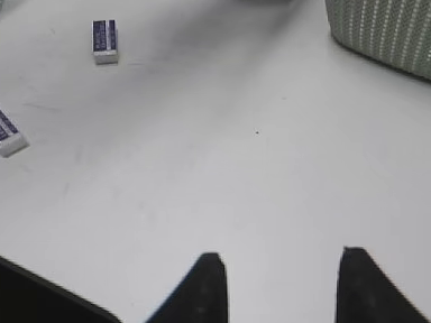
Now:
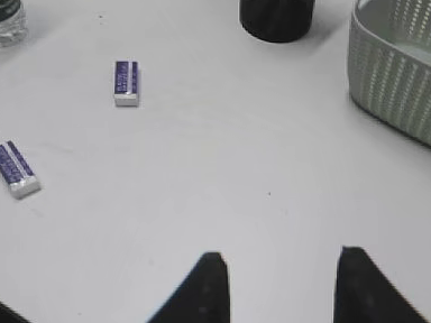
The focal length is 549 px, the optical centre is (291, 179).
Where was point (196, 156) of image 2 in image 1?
[181, 104]
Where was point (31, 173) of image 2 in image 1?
[16, 130]
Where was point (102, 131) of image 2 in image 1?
[85, 88]
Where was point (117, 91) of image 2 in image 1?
[96, 49]
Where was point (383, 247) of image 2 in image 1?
[375, 173]
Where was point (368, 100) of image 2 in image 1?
[349, 36]
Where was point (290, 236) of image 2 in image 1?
[281, 170]
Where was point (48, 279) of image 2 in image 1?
[41, 229]
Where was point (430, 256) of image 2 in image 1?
[424, 178]
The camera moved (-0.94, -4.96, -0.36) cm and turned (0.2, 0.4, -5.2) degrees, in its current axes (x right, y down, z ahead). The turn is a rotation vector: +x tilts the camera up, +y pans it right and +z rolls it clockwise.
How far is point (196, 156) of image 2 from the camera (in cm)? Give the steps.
Match in image 1: (181, 104)
Lens distortion: small
Corrected for the turn = (181, 104) rotated by (-0.2, -0.4, 5.2) degrees = (184, 96)
Parallax in y = 96 - 156 = -60 px
Pixels from centre = 96 - 179 = -83 px
Depth = (focal length × move down - pixels from centre × move ahead) / parallax = (549 × (-4.96) - (-83) × (-0.36)) / (-60) = (-2723.04 - 29.88) / (-60) = -2752.92 / (-60) = 45.9 cm
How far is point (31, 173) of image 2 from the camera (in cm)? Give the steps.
Match in image 1: (16, 130)
Lens distortion: small
Corrected for the turn = (16, 130) rotated by (-0.2, -0.4, 5.2) degrees = (17, 107)
Parallax in y = 107 - 173 = -66 px
Pixels from centre = 107 - 179 = -72 px
Depth = (focal length × move down - pixels from centre × move ahead) / parallax = (549 × (-4.96) - (-72) × (-0.36)) / (-66) = (-2723.04 - 25.92) / (-66) = -2748.96 / (-66) = 41.7 cm
